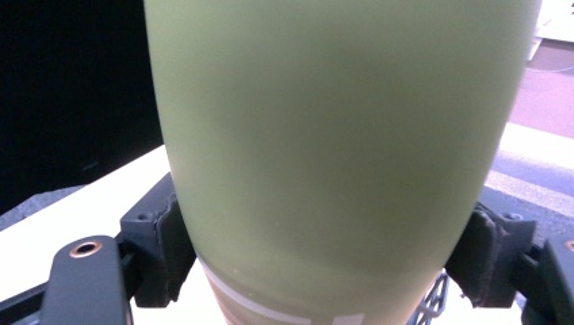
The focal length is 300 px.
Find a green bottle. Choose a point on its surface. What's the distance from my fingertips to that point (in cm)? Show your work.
Where the fingertips would meet: pixel (309, 179), depth ≈ 11.2 cm
Green bottle: pixel (339, 136), depth ≈ 4.2 cm
Ahead = object depth − fingertip depth = 4.2 − 11.2 = -7.0 cm
Right of the fingertips ≈ -0.1 cm
Down from the fingertips ≈ -1.0 cm
Distance = √(ahead² + right² + down²) = √((-7.0)² + (-0.1)² + (-1.0)²) = 7.1 cm
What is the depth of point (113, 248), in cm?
6.4
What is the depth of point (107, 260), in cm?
6.0
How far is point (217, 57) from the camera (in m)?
0.040
